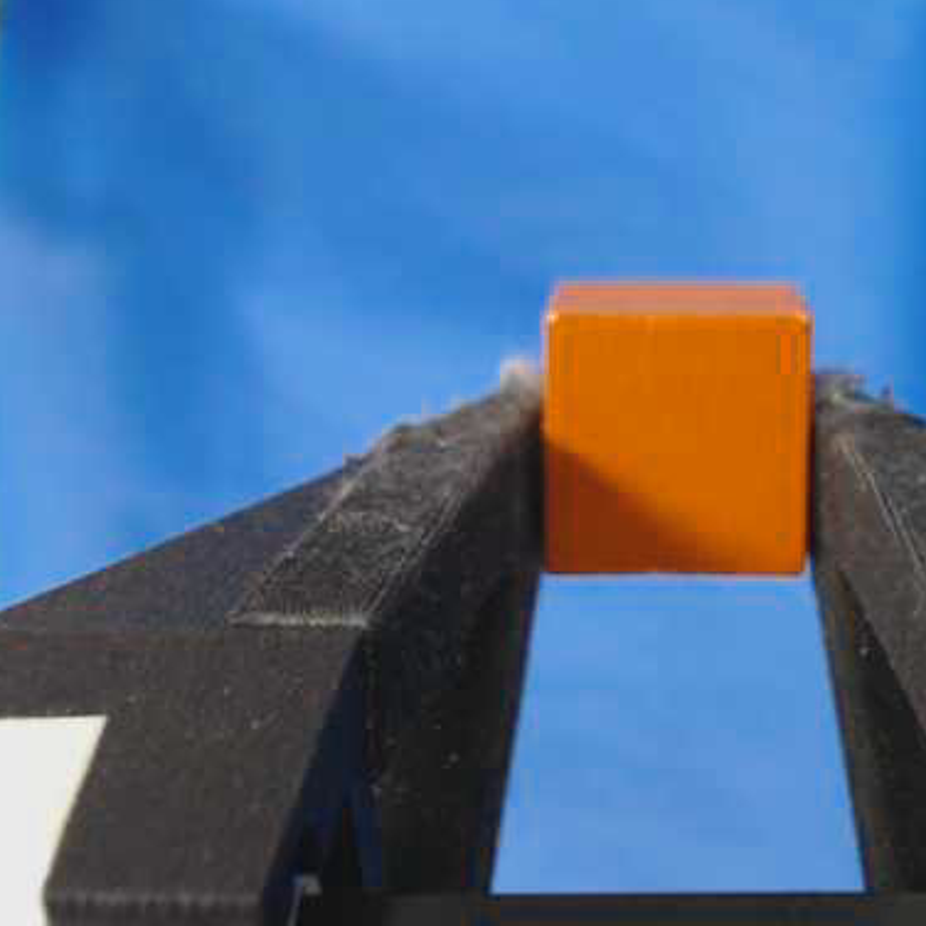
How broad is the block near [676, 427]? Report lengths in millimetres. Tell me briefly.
For the block near [676, 427], the width is 25 millimetres.
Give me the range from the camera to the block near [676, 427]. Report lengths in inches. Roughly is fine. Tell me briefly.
The block near [676, 427] has a depth from the camera of 6 inches.
